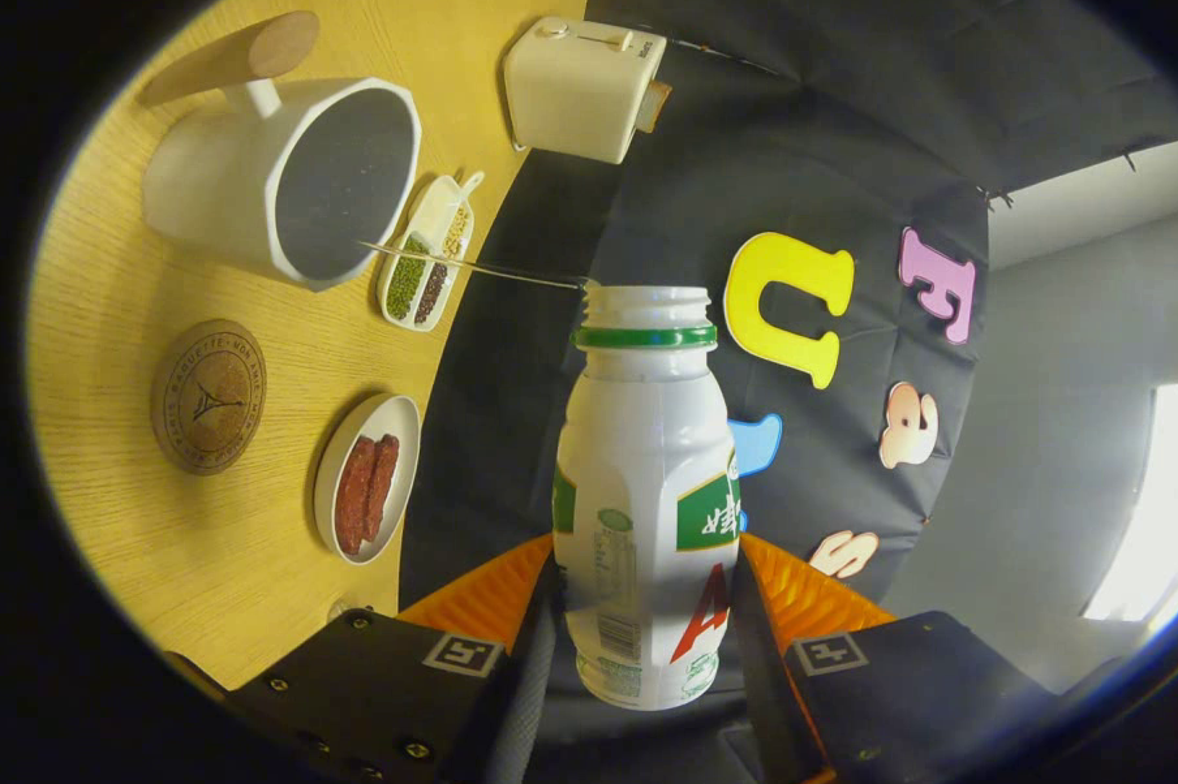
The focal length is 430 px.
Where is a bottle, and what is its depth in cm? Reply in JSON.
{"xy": [645, 498], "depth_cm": 9.6}
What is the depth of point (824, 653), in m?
0.06
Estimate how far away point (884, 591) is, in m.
0.88
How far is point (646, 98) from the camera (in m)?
0.42
